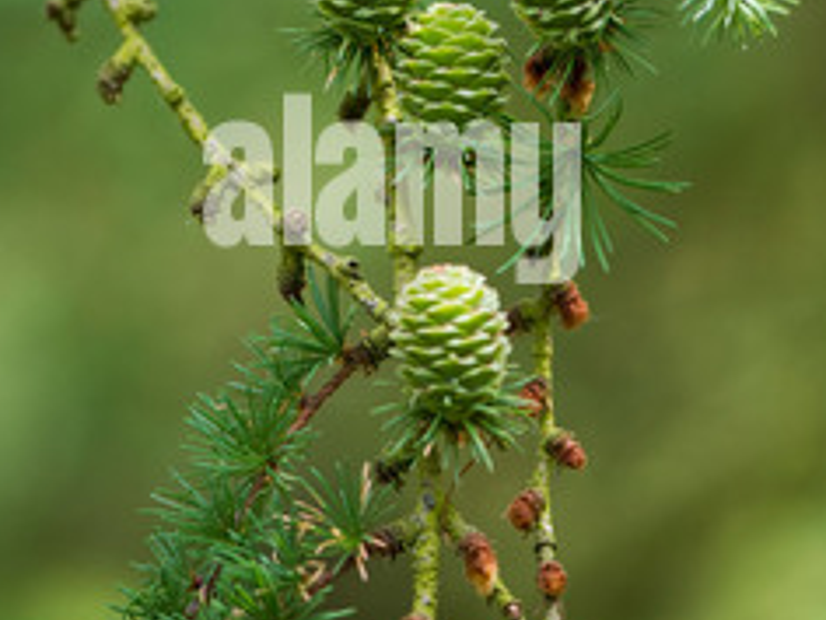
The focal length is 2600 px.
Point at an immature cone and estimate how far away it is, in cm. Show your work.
Pixel: (449, 341)
Edge pixels: (442, 264), (460, 422)
Span in pixels = sqrt((460 - 442)^2 + (422 - 264)^2) = 159 px
True span: about 2.6 cm
Distance = focal length * true span / span in pixels = 2600 * 2.6 / 159 = 42.5 cm
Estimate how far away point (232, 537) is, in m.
0.45
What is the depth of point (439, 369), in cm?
42.7
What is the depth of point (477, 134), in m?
0.45
